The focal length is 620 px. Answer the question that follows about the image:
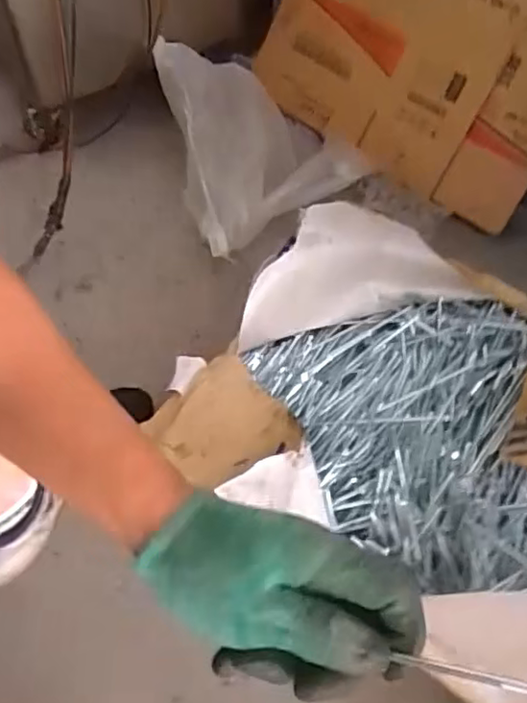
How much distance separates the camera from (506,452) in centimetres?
67.9

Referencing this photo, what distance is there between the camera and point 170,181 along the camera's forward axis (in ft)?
4.257

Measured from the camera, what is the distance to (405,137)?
3.830 ft

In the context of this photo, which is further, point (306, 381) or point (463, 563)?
point (306, 381)

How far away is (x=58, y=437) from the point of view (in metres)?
0.328

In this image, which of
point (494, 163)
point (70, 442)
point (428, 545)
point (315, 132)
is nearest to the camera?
point (70, 442)

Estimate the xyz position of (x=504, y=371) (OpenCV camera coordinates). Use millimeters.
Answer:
(278, 21, 720)

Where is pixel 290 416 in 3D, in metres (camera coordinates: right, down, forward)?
(0.030, 0.072, 0.709)

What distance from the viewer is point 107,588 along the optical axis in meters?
0.770

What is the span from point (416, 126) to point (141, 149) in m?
0.556

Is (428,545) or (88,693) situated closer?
(428,545)

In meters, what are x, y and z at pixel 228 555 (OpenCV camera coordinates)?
(-0.017, 0.100, 0.315)

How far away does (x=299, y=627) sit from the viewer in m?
0.302

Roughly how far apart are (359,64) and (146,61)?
422 millimetres

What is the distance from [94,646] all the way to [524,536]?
0.497 m

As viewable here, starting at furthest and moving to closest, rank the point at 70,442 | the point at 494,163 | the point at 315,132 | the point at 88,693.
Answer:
the point at 315,132 > the point at 494,163 > the point at 88,693 > the point at 70,442

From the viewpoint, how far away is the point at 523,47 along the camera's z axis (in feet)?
3.156

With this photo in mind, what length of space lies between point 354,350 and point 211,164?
1.979 ft

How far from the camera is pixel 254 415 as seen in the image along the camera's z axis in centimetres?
74.3

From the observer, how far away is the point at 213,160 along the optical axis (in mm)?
1198

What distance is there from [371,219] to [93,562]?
0.543m

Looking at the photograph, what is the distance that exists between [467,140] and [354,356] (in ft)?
1.717
